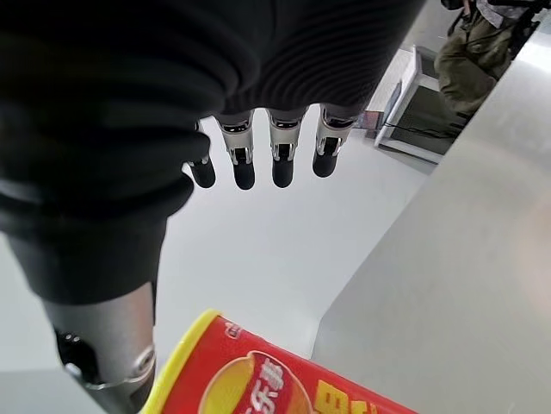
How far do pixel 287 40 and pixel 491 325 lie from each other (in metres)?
0.28

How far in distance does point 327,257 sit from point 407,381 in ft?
1.98

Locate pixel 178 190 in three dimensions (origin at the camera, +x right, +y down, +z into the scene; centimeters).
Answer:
(-2.0, -0.7, 6.3)

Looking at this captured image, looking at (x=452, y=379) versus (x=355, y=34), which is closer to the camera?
(x=355, y=34)

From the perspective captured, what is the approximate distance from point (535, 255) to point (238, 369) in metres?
0.24

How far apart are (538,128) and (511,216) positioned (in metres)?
0.09

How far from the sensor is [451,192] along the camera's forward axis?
38.7 centimetres

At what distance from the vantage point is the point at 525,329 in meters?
0.19

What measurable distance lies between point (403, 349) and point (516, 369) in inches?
6.66

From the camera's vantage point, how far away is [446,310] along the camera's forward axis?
0.29 m

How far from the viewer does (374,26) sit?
62mm

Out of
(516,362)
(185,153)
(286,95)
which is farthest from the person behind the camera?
(516,362)

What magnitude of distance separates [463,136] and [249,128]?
43.1cm

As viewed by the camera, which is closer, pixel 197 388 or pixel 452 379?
pixel 197 388

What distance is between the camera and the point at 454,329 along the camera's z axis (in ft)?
0.88

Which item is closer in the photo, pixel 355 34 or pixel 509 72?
pixel 355 34

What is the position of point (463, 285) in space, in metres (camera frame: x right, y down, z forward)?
(0.207, 0.068, 0.281)

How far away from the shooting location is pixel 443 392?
24.5 cm

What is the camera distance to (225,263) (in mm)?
834

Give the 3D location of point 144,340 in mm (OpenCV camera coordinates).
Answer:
(-30, 30, 68)

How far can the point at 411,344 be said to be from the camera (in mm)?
330

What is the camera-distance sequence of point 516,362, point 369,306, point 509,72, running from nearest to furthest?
point 516,362 < point 509,72 < point 369,306

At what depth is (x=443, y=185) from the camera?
42.3 cm
